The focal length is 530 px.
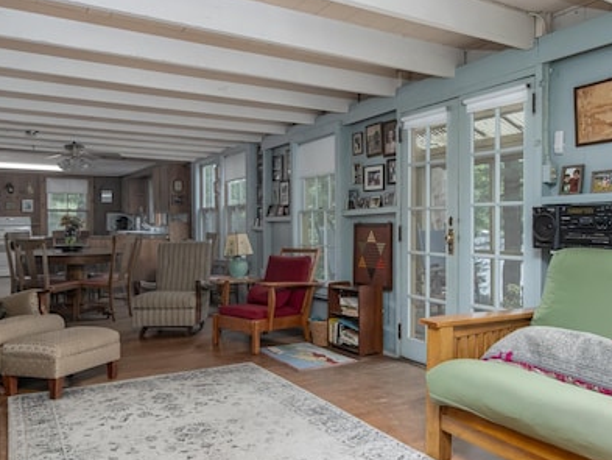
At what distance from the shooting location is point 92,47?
3.40m

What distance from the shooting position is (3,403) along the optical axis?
346cm

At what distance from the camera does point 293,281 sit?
5143 millimetres

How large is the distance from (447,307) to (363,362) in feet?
2.81

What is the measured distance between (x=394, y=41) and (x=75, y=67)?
228 centimetres

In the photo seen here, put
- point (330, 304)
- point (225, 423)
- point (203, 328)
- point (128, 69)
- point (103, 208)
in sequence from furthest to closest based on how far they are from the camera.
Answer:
point (103, 208)
point (203, 328)
point (330, 304)
point (128, 69)
point (225, 423)

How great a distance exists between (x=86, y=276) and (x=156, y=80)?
4060 mm

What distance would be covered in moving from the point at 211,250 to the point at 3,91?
95.5 inches

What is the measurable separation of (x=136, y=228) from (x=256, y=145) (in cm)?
574

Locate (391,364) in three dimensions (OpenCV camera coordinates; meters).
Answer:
(0.71, 1.10, 4.31)

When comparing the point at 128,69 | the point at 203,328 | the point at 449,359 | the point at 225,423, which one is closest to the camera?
the point at 449,359

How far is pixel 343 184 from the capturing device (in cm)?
531

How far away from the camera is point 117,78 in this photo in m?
4.13

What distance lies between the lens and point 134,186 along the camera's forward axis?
12.2 m

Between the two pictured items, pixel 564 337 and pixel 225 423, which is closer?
pixel 564 337

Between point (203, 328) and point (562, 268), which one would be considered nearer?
point (562, 268)

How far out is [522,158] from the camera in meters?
3.54

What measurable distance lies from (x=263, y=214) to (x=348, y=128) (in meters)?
1.84

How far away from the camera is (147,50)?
3559 mm

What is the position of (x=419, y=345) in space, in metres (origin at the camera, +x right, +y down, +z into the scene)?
(0.94, 0.95, 4.31)

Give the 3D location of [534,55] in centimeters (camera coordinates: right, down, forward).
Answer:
(145, -110, 335)

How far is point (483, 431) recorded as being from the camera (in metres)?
2.21

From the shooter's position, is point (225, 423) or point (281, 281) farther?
point (281, 281)
